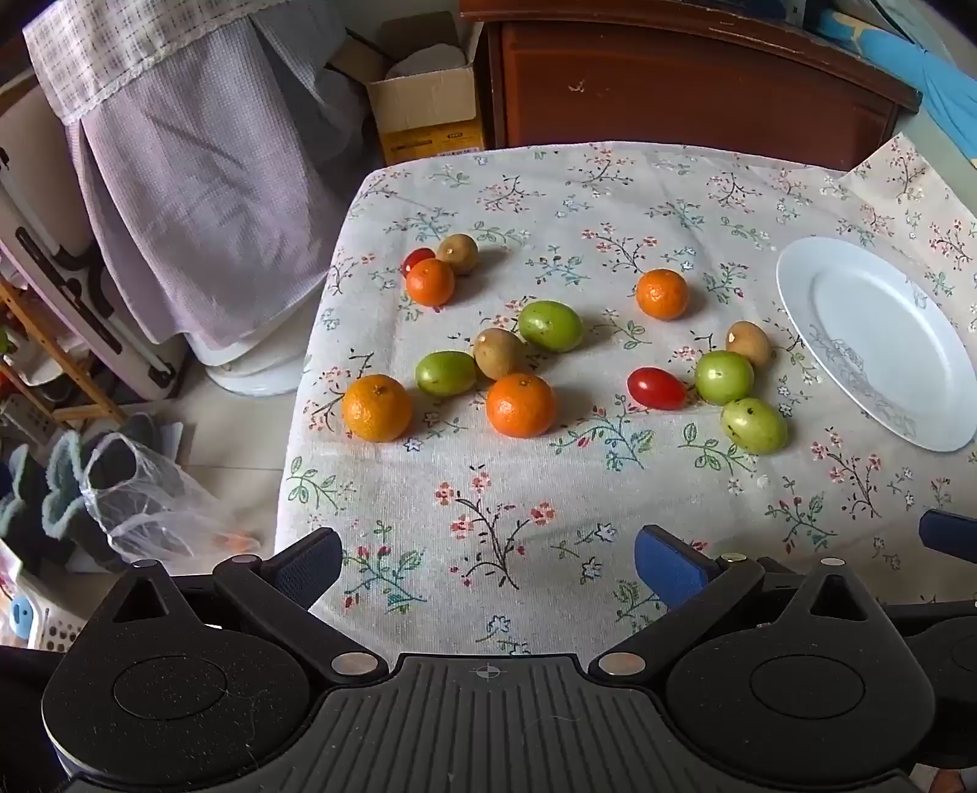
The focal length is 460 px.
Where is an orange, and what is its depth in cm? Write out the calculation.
Location: (520, 403)
Opposite edges: (485, 405), (556, 405)
Span in the image = 556 - 485 = 71 px
Actual span: about 3.3 cm
Distance from the camera = focal length * actual span / span in the image = 460 * 3.3 / 71 = 21.4 cm
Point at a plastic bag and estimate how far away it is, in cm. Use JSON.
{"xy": [127, 480], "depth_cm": 42.2}
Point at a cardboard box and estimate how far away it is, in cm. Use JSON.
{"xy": [428, 114], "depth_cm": 44.1}
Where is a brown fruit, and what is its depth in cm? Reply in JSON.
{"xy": [459, 249], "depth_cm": 27.5}
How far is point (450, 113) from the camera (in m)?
0.441
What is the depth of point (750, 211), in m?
0.322
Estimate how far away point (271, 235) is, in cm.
46.8
